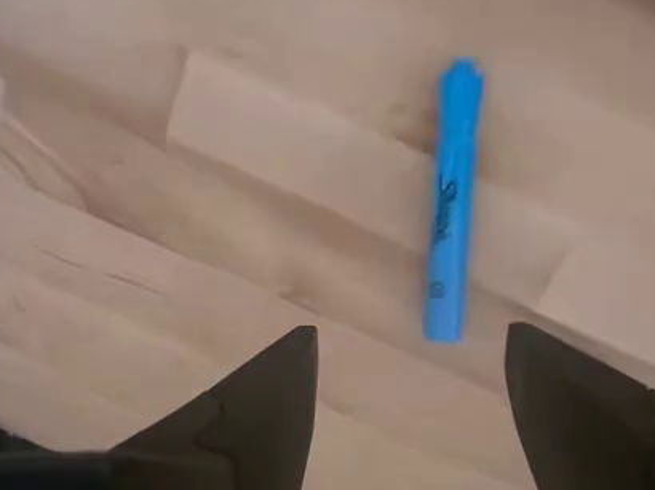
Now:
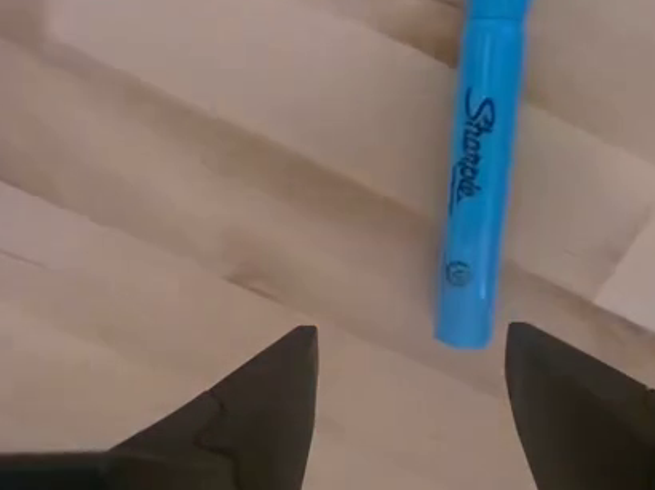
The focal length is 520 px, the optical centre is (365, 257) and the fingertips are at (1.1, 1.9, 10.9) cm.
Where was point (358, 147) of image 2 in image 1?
[369, 206]
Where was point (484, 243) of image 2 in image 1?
[455, 270]
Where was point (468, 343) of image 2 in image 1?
[446, 338]
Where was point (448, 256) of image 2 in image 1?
[431, 278]
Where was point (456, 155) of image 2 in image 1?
[434, 213]
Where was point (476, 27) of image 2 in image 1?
[444, 134]
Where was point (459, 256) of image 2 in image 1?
[438, 278]
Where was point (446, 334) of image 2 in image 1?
[430, 332]
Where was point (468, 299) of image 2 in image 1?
[445, 307]
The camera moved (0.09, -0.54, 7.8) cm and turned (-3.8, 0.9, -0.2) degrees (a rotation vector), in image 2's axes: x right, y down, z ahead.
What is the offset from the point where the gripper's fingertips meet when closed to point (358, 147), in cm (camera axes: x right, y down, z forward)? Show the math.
Same point in image 1: (369, 206)
Lens distortion: small
Without the rotation = (369, 206) rotated by (3.8, -0.9, 0.2) degrees = (361, 171)
Parallax in y = 171 - 147 = 24 px
Pixels from centre = 171 - 257 = -86 px
Depth = (focal length × move down - pixels from centre × move ahead) / parallax = (520 × (-0.54) - (-86) × 7.8) / 24 = (-280.8 - (-670.8)) / 24 = 390 / 24 = 16.2 cm
Right of the camera = (x - centre x) × depth / focal length = (358 - 365) × 16.2 / 520 = -0.2 cm
Down from the camera = (y - centre y) × depth / focal length = (147 - 257) × 16.2 / 520 = -3.4 cm
Offset = (right, down, depth) - fingertips = (-0.2, -3.4, 16.2) - (1.1, 1.9, 10.9) = (-1.3, -5.3, 5.3) cm
If I closed now, would that point be between the fingertips? no
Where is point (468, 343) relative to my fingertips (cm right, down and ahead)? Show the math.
Same point in image 1: (446, 338)
Lens distortion: small
Without the rotation = (446, 338) rotated by (3.8, -0.9, 0.2) degrees = (437, 303)
Parallax in y = 303 - 343 = -40 px
Pixels from centre = 303 - 257 = 46 px
Depth = (focal length × move down - pixels from centre × move ahead) / parallax = (520 × (-0.54) - 46 × 7.8) / (-40) = (-280.8 - 358.8) / (-40) = -639.6 / (-40) = 16.0 cm
Right of the camera = (x - centre x) × depth / focal length = (468 - 365) × 16.0 / 520 = 3.2 cm
Down from the camera = (y - centre y) × depth / focal length = (343 - 257) × 16.0 / 520 = 2.6 cm
Offset = (right, down, depth) - fingertips = (3.2, 2.6, 16.0) - (1.1, 1.9, 10.9) = (2.1, 0.7, 5.1) cm
If I closed now, would that point be between the fingertips? no
